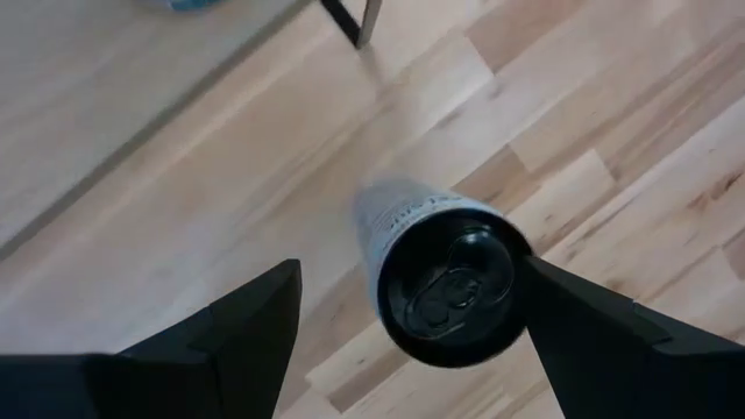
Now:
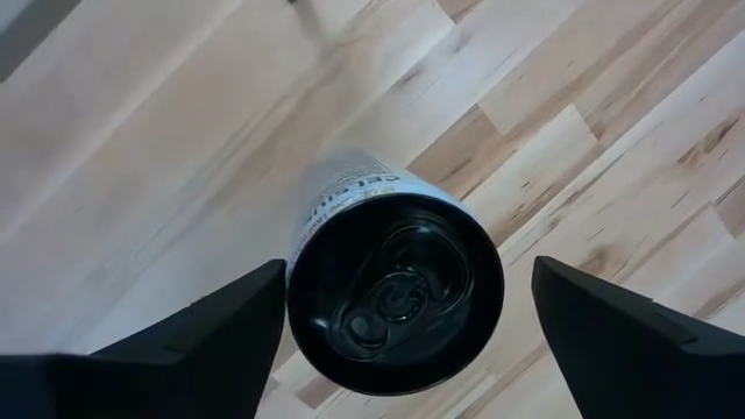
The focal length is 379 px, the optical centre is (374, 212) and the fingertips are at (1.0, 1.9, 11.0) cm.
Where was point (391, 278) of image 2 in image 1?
[454, 273]
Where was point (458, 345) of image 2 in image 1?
[502, 330]
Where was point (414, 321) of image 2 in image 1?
[470, 309]
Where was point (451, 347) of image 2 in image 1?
[497, 331]
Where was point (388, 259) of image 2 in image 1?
[453, 258]
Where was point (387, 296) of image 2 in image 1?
[450, 286]
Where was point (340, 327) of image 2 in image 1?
[413, 310]
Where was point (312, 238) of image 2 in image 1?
[399, 238]
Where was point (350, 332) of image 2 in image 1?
[421, 314]
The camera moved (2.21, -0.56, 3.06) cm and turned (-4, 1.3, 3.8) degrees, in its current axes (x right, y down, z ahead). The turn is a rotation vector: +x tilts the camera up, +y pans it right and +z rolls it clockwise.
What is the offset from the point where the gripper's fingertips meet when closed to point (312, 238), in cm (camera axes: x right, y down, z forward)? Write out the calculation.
Match in image 1: (399, 238)
Lens distortion: small
With the camera's turn undone = (399, 238) rotated by (4, -1.3, -3.8) degrees = (391, 210)
Shift in x = 391 − 312 = 79 px
Pixels from centre = 391 − 374 = 17 px
Depth = (focal length × move right − pixels from centre × move ahead) ÷ shift = (379 × 2.21 − 17 × 3.06) ÷ 79 = (837.59 − 52.02) ÷ 79 = 785.57 ÷ 79 = 9.9 cm
Right of the camera = (x − centre x) × depth ÷ focal length = (312 − 374) × 9.9 ÷ 379 = -1.6 cm
Down from the camera = (y − centre y) × depth ÷ focal length = (238 − 212) × 9.9 ÷ 379 = 0.7 cm
Offset = (right, down, depth) − fingertips = (-1.6, 0.7, 9.9) − (1.0, 1.9, 11.0) = (-2.6, -1.2, -1.1) cm
Is that point where the fingertips would close? maybe
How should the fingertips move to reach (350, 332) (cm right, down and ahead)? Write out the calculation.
Match in image 1: (421, 314)
Lens distortion: small
With the camera's turn undone = (421, 314) rotated by (4, -1.3, -3.8) degrees = (417, 283)
Shift in x = 417 − 350 = 67 px
Pixels from centre = 417 − 374 = 43 px
Depth = (focal length × move right − pixels from centre × move ahead) ÷ shift = (379 × 2.21 − 43 × 3.06) ÷ 67 = (837.59 − 131.58) ÷ 67 = 706.01 ÷ 67 = 10.5 cm
Right of the camera = (x − centre x) × depth ÷ focal length = (350 − 374) × 10.5 ÷ 379 = -0.7 cm
Down from the camera = (y − centre y) × depth ÷ focal length = (332 − 212) × 10.5 ÷ 379 = 3.3 cm
Offset = (right, down, depth) − fingertips = (-0.7, 3.3, 10.5) − (1.0, 1.9, 11.0) = (-1.7, 1.4, -0.5) cm
Is that point where the fingertips would close? maybe
